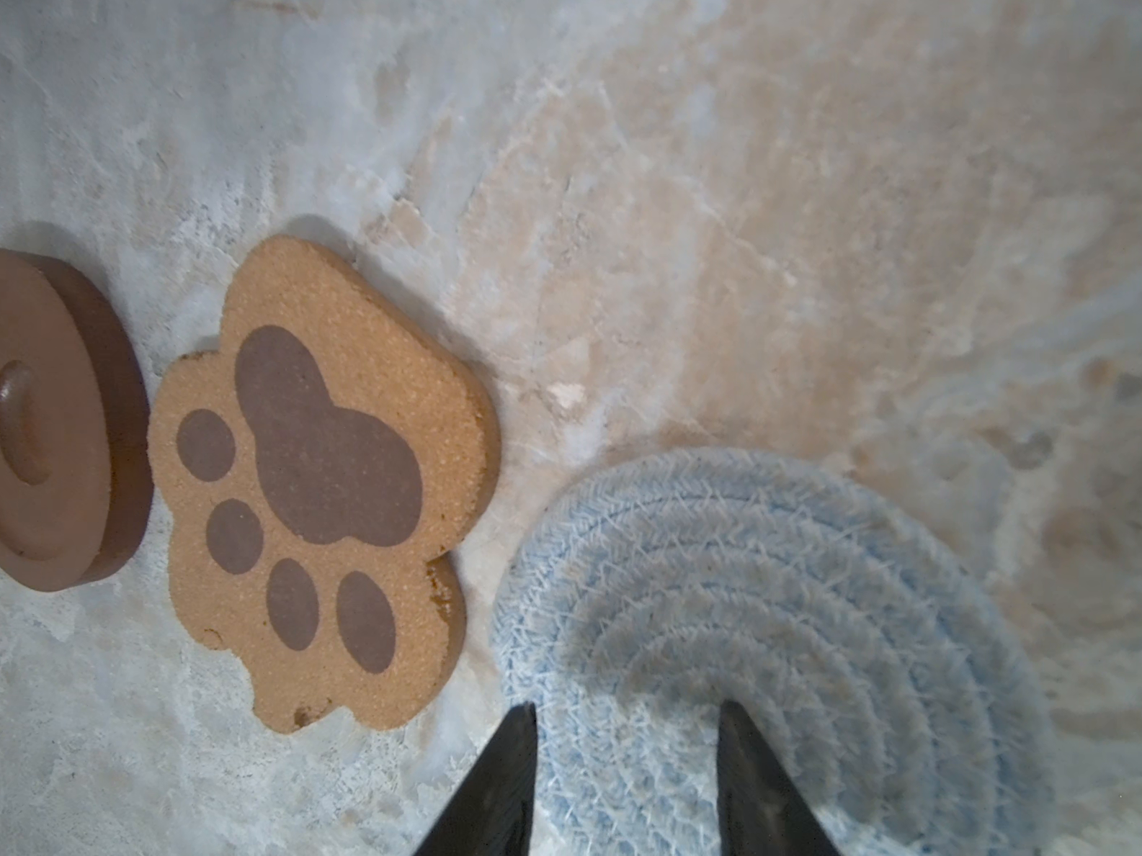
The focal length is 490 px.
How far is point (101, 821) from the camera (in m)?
0.21
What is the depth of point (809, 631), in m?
0.10
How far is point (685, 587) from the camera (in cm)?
10.3
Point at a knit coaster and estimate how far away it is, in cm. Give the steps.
Pixel: (715, 575)
Opposite edges: (495, 650), (1021, 653)
Apparent size = √((1021 − 495)² + (653 − 650)²) = 526 px
Physical size ≈ 11.0 cm
Depth = focal length × physical size ÷ apparent size = 490 × 11.0 ÷ 526 = 10.2 cm
